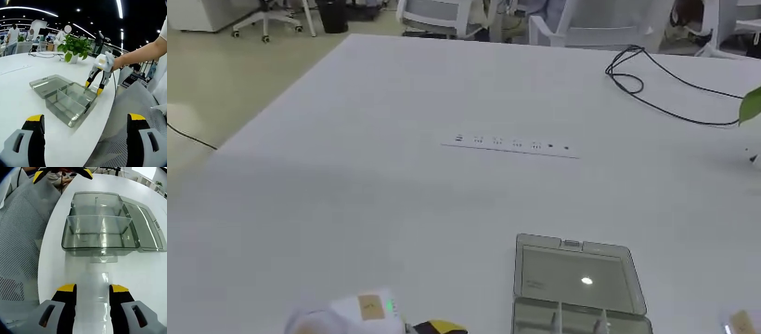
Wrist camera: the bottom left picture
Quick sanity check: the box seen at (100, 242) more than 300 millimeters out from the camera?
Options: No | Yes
No
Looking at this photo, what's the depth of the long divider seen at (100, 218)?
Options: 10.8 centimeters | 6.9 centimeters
10.8 centimeters
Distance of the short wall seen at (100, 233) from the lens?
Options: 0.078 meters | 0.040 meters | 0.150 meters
0.150 meters
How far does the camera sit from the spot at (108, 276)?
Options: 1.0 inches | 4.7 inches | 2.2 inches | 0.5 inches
4.7 inches
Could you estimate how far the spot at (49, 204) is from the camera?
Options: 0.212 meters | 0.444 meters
0.212 meters
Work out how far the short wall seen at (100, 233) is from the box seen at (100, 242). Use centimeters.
2.2 centimeters
